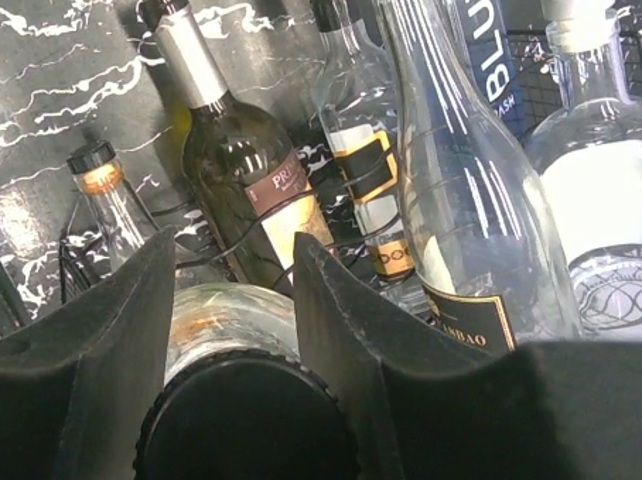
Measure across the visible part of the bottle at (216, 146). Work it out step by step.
Physical size: about 6.6 cm
Edges: (183, 162), (275, 119)
Apparent size = sqrt((275 - 183)^2 + (162 - 119)^2) = 102 px
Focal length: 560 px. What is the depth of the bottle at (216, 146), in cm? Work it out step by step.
Depth = focal length * physical size / apparent size = 560 * 6.6 / 102 = 36.2 cm
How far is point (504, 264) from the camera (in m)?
0.302
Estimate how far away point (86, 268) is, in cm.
41.3
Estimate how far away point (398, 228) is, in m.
0.396
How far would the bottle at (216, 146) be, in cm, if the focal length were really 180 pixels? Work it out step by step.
Depth = focal length * physical size / apparent size = 180 * 6.6 / 102 = 11.6 cm
